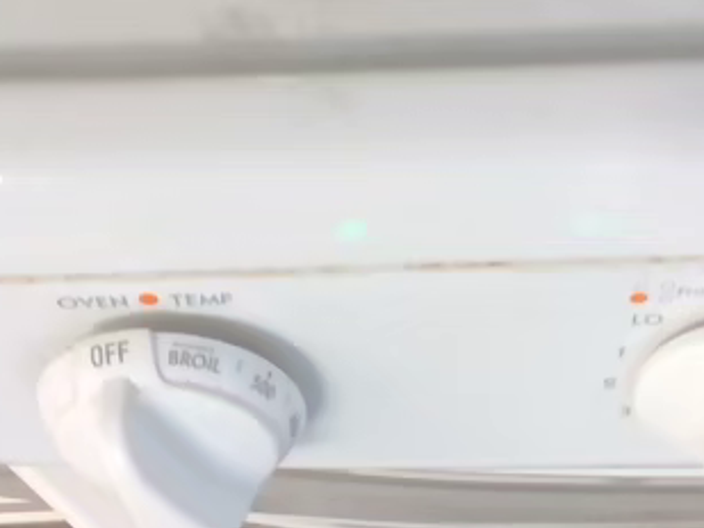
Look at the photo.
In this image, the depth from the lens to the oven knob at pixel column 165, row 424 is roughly 29.5 cm.
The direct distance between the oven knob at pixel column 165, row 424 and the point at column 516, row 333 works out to 8.0 cm.
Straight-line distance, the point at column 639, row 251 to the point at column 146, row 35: 10.9 cm.
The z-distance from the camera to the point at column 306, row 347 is 30.7 cm.
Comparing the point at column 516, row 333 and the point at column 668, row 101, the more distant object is the point at column 516, row 333.
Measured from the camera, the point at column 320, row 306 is 29.5 cm away.
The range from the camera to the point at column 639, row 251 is 27.9 cm.
